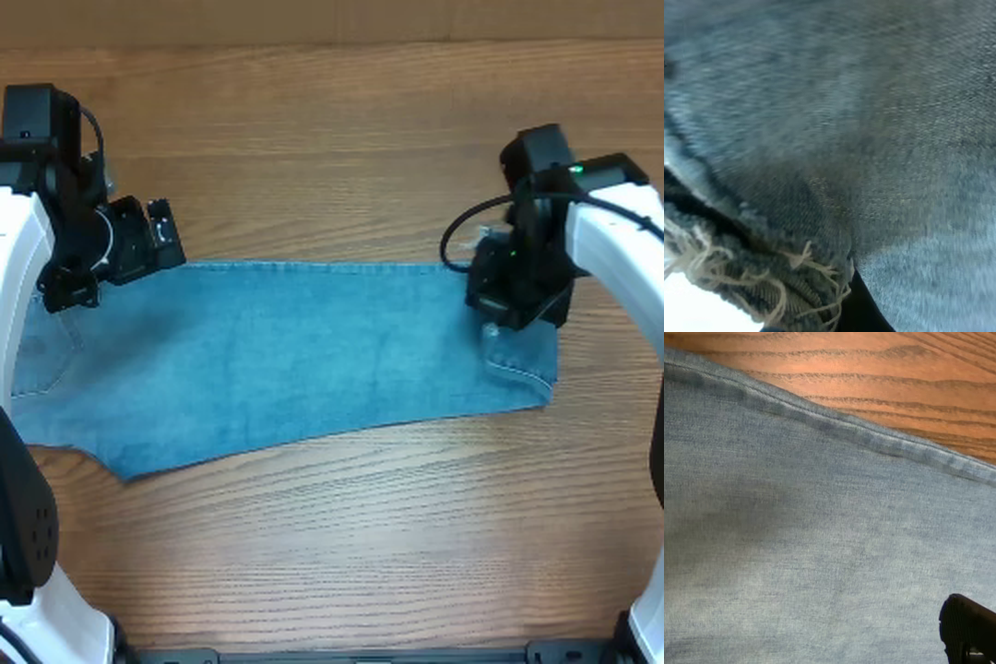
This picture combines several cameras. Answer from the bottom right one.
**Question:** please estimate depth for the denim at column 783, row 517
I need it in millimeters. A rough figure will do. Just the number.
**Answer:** 211

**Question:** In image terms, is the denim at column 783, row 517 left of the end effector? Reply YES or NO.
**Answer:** YES.

